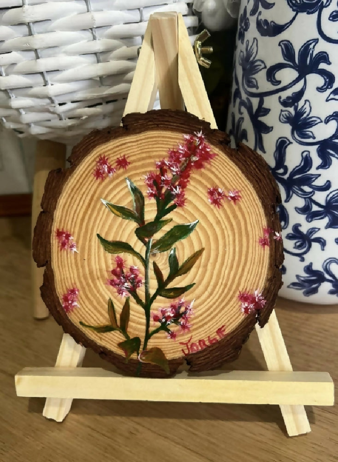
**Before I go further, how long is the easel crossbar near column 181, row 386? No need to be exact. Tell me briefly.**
Looks like 13 centimeters.

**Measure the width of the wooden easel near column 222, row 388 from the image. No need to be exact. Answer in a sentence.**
I'd put it at 11 centimeters.

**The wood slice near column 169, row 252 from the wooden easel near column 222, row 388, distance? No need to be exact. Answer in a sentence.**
It's about 6 centimeters.

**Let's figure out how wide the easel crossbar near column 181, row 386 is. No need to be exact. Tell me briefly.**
Looks like 1 centimeter.

